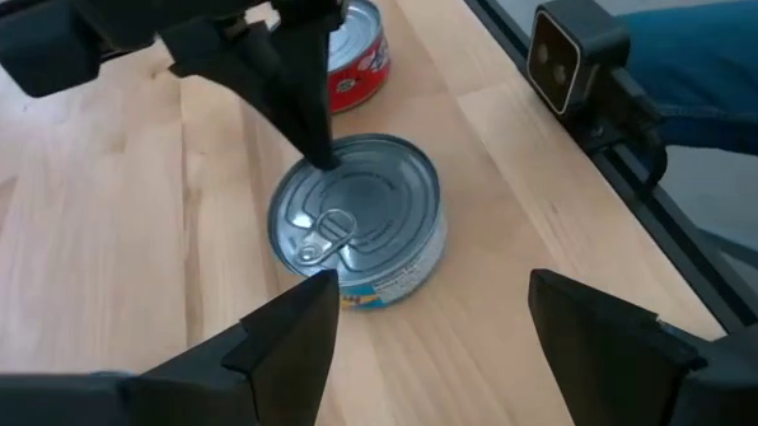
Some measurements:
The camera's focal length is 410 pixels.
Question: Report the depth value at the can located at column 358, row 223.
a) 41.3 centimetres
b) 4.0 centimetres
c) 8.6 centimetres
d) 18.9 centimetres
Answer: d) 18.9 centimetres

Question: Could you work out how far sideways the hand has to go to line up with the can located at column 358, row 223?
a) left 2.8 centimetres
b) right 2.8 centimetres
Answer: a) left 2.8 centimetres

